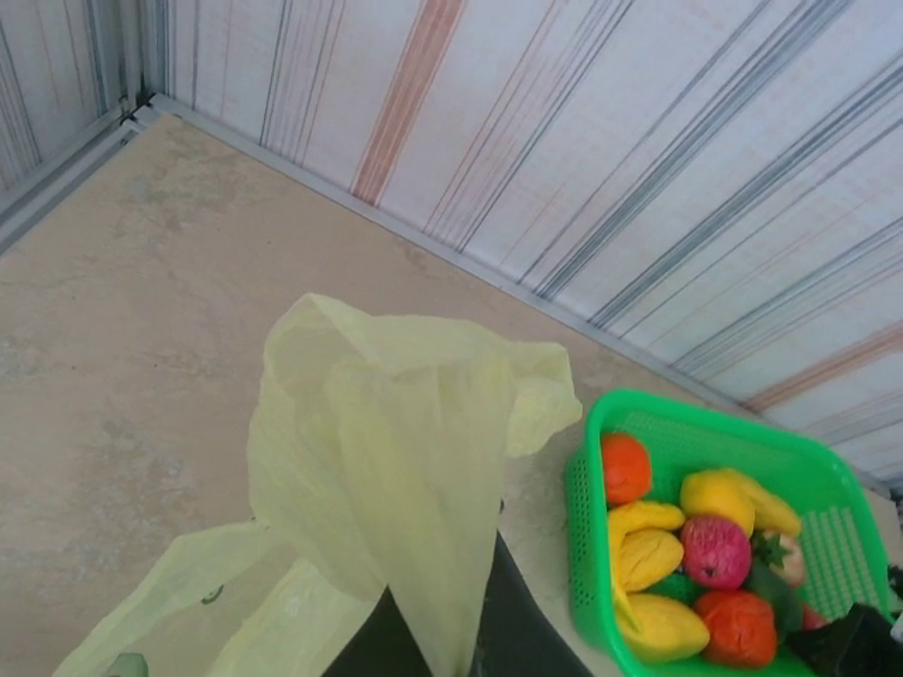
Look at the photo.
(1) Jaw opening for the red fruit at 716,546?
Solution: Close to 6.7cm.
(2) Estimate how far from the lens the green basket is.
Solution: Close to 62.4cm.
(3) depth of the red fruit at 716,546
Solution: That's 56.0cm.
